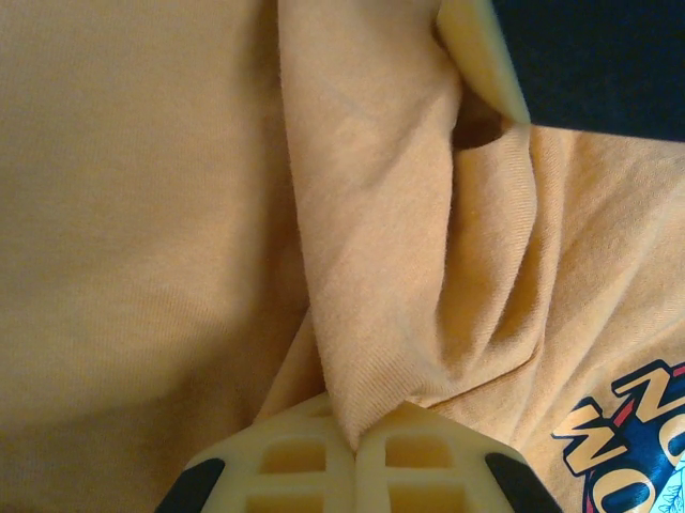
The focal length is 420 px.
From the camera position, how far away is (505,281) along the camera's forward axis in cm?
10.7

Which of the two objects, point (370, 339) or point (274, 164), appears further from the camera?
point (274, 164)

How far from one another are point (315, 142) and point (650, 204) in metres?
0.118

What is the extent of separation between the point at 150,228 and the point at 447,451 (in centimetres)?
7.5

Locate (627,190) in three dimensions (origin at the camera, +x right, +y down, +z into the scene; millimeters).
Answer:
(93, -22, 136)

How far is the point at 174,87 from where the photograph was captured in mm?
91

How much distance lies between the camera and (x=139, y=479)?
10.0 centimetres

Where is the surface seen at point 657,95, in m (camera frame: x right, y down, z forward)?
(0.052, -0.027, 0.069)

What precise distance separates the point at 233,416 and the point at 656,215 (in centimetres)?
14.6

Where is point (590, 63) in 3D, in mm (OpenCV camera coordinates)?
(43, -34, 72)

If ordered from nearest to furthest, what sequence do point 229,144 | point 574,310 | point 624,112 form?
point 624,112 < point 229,144 < point 574,310

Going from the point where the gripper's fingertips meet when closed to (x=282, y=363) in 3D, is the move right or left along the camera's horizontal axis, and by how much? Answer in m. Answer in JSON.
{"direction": "left", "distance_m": 0.018}

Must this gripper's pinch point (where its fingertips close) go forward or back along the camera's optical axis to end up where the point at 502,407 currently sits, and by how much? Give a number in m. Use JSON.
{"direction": "forward", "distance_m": 0.020}

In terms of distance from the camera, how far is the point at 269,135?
0.101m

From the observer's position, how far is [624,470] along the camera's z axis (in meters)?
0.148

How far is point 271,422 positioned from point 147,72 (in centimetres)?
7.6

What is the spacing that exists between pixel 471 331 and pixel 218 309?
6.2cm

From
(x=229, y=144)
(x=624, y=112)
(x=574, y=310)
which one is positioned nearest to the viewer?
(x=624, y=112)

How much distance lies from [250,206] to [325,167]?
0.077ft

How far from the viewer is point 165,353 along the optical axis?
96mm

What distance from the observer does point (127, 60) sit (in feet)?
0.281

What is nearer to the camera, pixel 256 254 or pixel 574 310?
pixel 256 254

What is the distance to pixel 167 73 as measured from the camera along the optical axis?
90 millimetres

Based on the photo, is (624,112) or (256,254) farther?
(256,254)

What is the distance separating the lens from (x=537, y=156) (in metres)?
0.123

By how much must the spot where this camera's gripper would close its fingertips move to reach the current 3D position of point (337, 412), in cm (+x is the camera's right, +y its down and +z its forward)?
(-0.3, -0.7, -2.0)

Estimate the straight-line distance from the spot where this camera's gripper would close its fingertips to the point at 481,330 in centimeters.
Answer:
3.7
